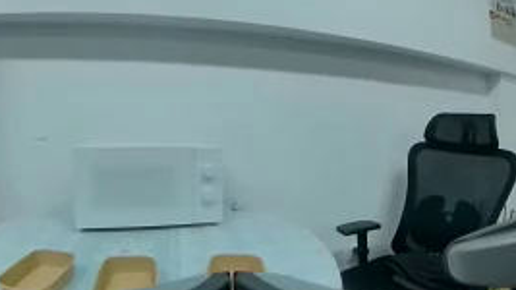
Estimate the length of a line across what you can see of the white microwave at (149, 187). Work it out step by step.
Actual size ≈ 44.5 cm
Edges: (74, 187), (223, 187)
Size in the image = 223 − 74 = 149 px
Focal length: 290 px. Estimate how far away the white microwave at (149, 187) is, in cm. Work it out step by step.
Depth = focal length × actual size / size in the image = 290 × 44.5 / 149 = 86.6 cm
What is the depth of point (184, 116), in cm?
123.8
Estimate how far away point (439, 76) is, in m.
1.529
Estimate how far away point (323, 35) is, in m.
1.229
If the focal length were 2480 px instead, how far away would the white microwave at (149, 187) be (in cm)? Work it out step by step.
Depth = focal length × actual size / size in the image = 2480 × 44.5 / 149 = 740.7 cm
